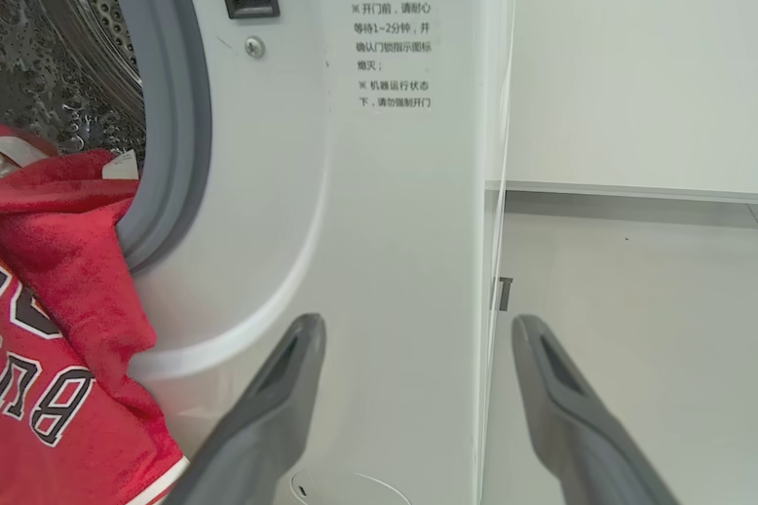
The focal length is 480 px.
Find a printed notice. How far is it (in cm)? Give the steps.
Position in the image: (388, 38)
Edges: (331, 38), (440, 38)
Apparent span = 440 - 331 = 109 px
True span ≈ 4.1 cm
Distance from the camera = focal length × true span / apparent span = 480 × 4.1 / 109 = 18.1 cm
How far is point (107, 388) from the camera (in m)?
0.32
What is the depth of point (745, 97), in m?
0.69
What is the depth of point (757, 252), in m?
0.80
